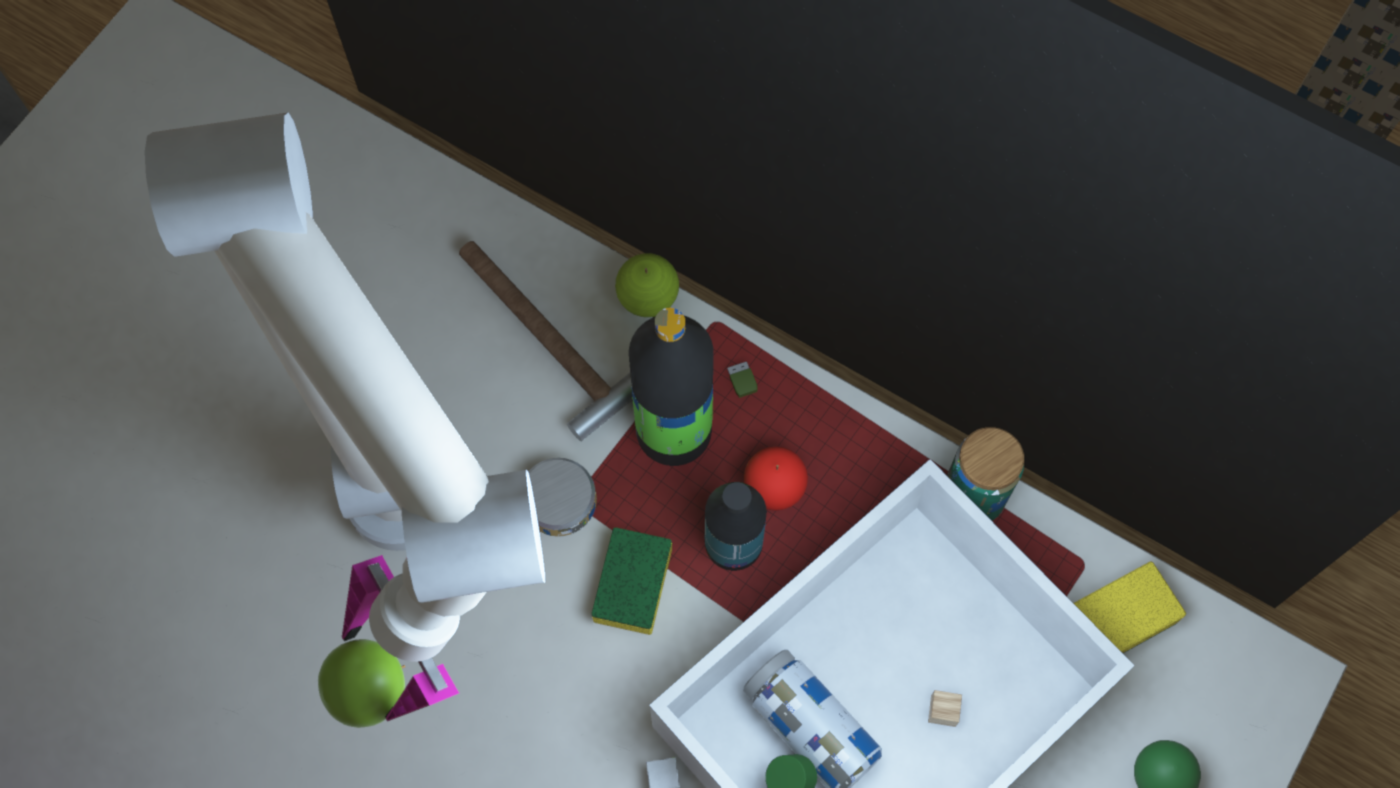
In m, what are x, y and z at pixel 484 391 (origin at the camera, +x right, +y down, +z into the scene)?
(-0.252, -0.003, 1.993)

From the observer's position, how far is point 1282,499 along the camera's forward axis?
2.267 meters

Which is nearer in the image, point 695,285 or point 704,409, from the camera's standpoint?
point 704,409

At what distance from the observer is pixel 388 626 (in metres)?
1.397

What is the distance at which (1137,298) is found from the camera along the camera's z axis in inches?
80.46

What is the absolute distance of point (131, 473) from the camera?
1.956m

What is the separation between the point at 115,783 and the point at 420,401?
0.803 m

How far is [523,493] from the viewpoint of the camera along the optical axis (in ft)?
4.281

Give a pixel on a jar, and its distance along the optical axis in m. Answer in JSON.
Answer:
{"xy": [812, 721], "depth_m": 1.779}

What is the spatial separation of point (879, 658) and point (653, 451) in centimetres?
34.2

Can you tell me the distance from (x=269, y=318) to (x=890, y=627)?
886 millimetres

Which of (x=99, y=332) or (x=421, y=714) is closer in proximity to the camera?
(x=421, y=714)

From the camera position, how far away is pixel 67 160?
2.105m

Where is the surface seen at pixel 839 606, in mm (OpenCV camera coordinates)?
(155, 236, 1897)

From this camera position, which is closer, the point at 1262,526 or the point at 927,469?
the point at 927,469

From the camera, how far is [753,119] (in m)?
2.205

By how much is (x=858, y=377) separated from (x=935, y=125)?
31.19 inches

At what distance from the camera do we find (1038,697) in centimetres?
186.0
